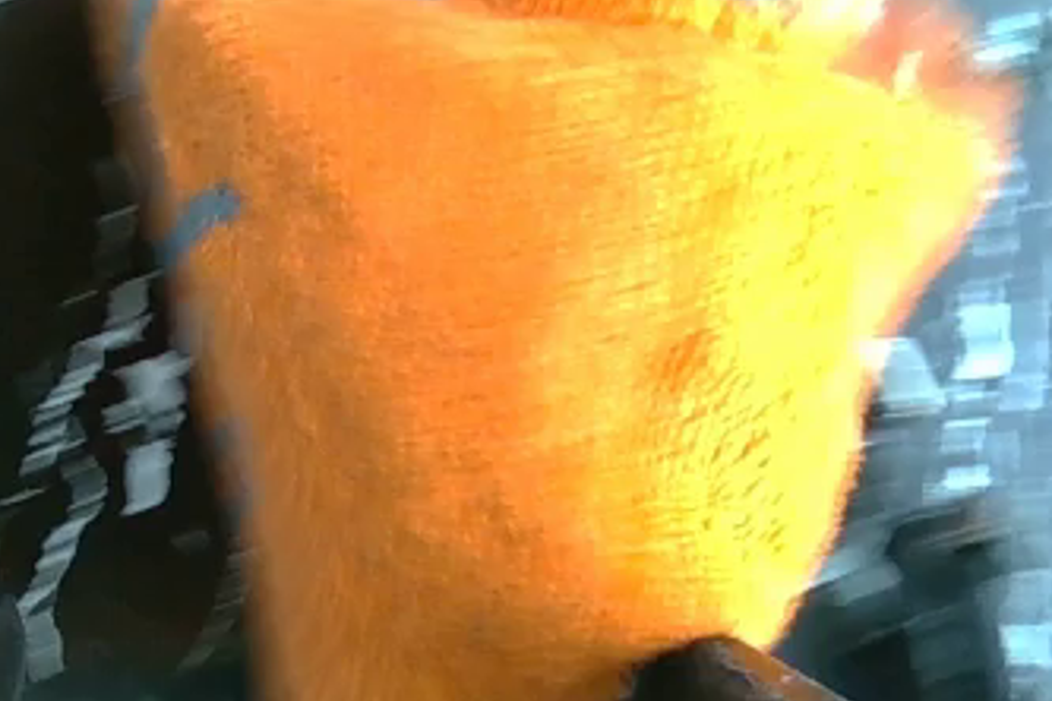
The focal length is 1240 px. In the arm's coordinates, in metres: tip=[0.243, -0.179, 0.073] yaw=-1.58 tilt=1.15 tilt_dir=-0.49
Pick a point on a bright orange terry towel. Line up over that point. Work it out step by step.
Bright orange terry towel: pixel (541, 244)
Where the gripper would land: (330, 651)
Error right in the image ~ -0.001 m
Error up in the image ~ 0.044 m
Image right, in the arm's axes = (cos(yaw), sin(yaw)) = (cos(-1.58), sin(-1.58)) = (-0.009, -1.000)
Image up, in the arm's axes = (-sin(yaw), cos(yaw)) = (1.000, -0.009)
Move = error right * image right + error up * image up = -0.001 * (-0.009, -1.000) + 0.044 * (1.000, -0.009) = (0.044, 0.001) m
Target = tip + move = (0.243, -0.179) + (0.044, 0.001) = (0.287, -0.178) m
Length of the move = sqrt(0.044**2 + 0.001**2) = 0.044 m
Lined up already (within 0.02 m)? 0.044 >= 0.02, so no
